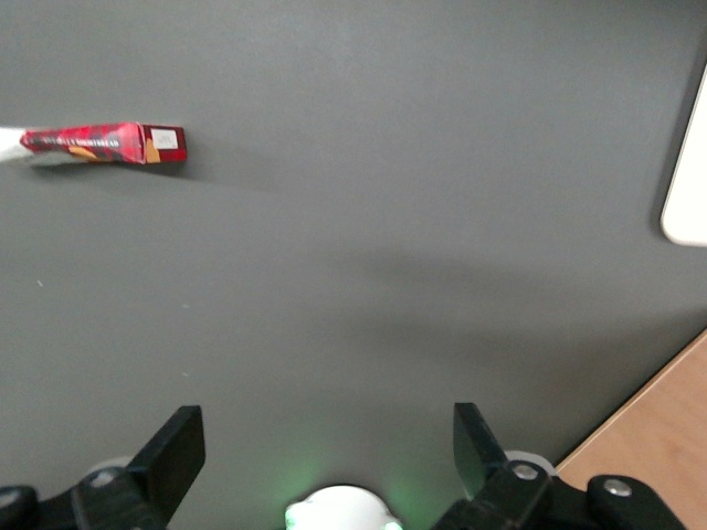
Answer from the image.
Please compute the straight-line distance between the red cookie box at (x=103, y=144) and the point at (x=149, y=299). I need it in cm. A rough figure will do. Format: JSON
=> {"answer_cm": 24}
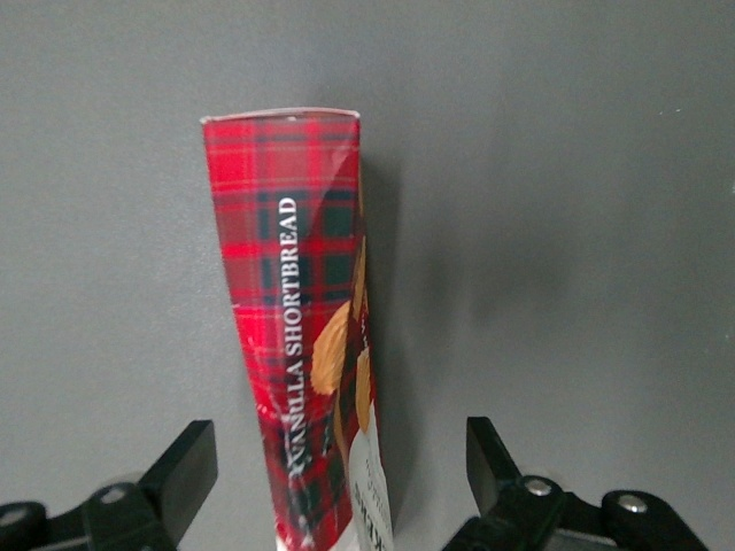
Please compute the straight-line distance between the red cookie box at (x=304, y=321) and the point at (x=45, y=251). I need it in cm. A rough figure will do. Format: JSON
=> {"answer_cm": 17}
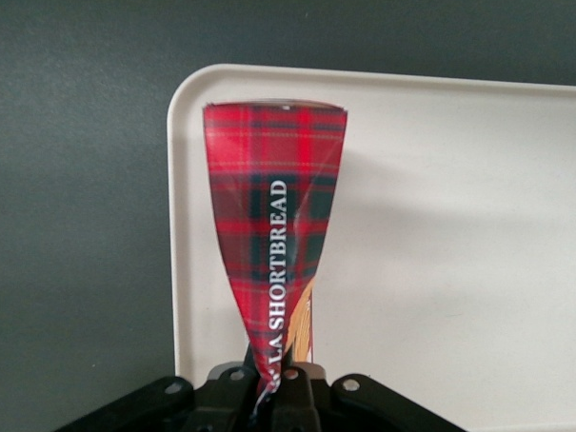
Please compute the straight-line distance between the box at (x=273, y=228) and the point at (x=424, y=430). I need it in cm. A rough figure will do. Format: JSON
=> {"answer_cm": 6}
